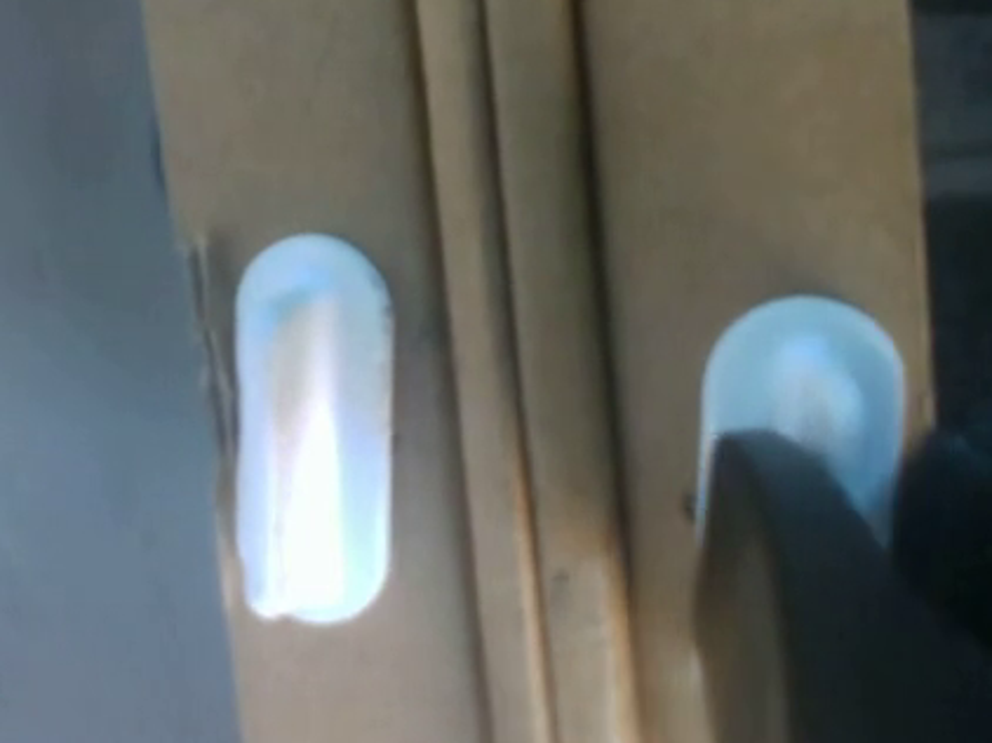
Measured along its longest side, the white oval handle is about 1.5 inches.
The estimated width of the white oval handle is 0.6 inches.
